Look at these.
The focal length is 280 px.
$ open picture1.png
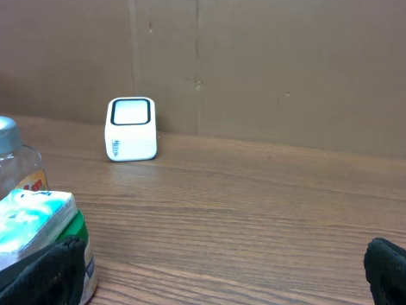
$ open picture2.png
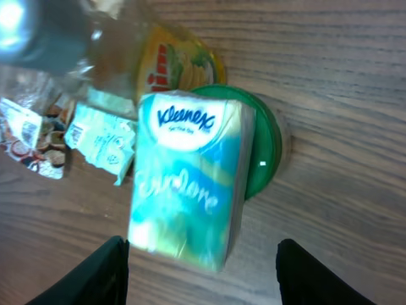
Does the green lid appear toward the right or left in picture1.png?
left
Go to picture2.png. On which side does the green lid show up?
right
